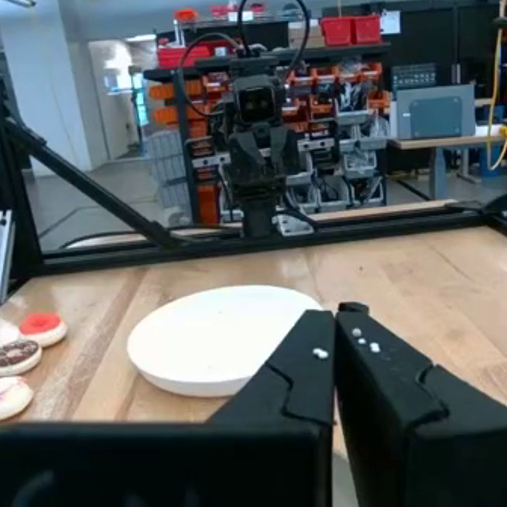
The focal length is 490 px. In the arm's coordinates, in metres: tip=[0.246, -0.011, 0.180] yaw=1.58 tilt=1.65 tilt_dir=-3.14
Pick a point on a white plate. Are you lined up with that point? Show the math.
White plate: pixel (202, 341)
Spot straight below the gripper: below the image
Gap right in the image ~ -0.108 m
Gap up in the image ~ 0.325 m
Image right, in the arm's axes = (cos(yaw), sin(yaw)) = (cos(1.58), sin(1.58)) = (-0.009, 1.000)
Image up, in the arm's axes = (-sin(yaw), cos(yaw)) = (-1.000, -0.009)
Move = gap right * image right + gap up * image up = -0.108 * (-0.009, 1.000) + 0.325 * (-1.000, -0.009) = (-0.324, -0.111) m
Target = tip + move = (0.246, -0.011) + (-0.324, -0.111) = (-0.078, -0.122) m
Distance to move = sqrt((-0.324)**2 + (-0.111)**2) = 0.342 m
Lined up (within 0.02 m)? 0.342 >= 0.02, so no
